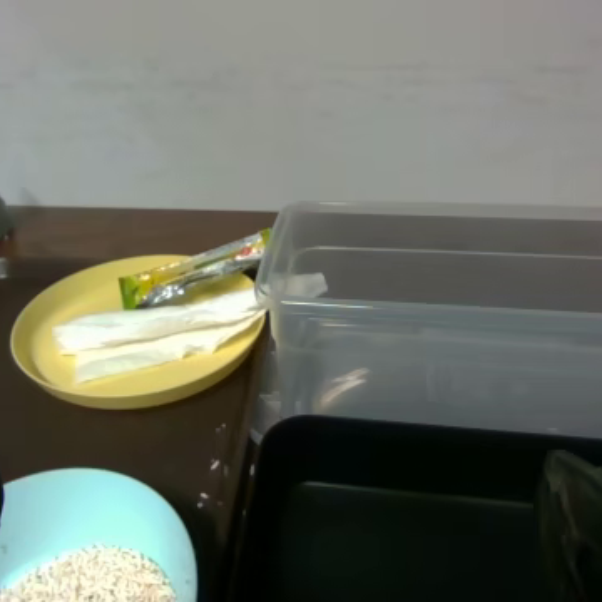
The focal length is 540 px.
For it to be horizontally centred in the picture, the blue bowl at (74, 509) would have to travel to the right.
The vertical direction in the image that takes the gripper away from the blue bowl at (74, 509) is up.
